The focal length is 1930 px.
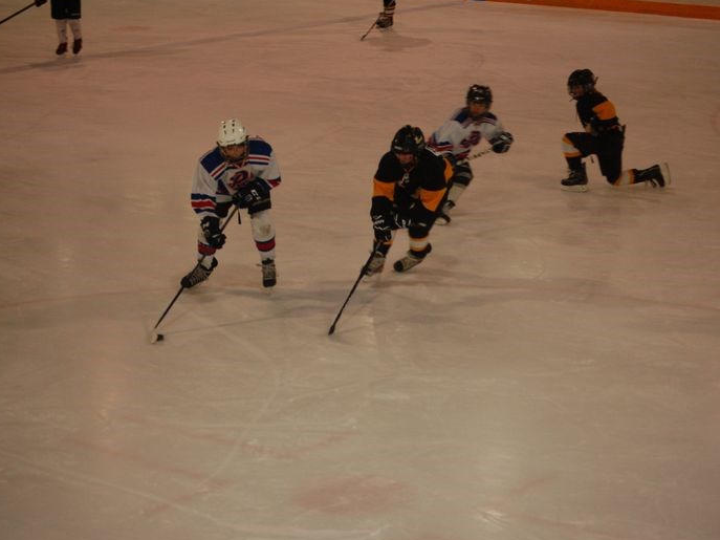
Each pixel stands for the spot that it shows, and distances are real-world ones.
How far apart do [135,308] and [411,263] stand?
5.31ft

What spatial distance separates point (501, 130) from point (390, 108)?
199 inches

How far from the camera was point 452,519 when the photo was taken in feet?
20.8

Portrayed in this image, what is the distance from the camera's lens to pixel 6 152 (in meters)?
13.7

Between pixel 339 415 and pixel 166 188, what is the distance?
5.32 metres

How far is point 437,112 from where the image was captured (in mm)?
16026

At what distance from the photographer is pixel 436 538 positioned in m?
6.16

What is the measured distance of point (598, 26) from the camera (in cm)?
2366

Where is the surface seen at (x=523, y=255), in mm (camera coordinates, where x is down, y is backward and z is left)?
(-82, -10805, -917)

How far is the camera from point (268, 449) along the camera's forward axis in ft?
23.1

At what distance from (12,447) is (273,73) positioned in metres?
11.7

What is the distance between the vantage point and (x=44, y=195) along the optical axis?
12.2m

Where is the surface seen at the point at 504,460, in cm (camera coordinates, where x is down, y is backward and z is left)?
(69, -698, -52)

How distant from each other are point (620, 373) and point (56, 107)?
8657 millimetres

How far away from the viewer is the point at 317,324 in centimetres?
907

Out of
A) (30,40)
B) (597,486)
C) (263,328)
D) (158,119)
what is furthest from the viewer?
(30,40)

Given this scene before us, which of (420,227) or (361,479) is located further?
(420,227)

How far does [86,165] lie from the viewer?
13329 mm

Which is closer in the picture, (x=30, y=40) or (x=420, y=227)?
(x=420, y=227)

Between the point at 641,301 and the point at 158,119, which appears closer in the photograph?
the point at 641,301

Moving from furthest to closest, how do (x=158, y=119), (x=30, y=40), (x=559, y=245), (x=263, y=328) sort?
1. (x=30, y=40)
2. (x=158, y=119)
3. (x=559, y=245)
4. (x=263, y=328)

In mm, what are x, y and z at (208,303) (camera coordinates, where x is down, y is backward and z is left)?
(164, -9452, 745)

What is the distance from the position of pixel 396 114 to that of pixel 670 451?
8.96m
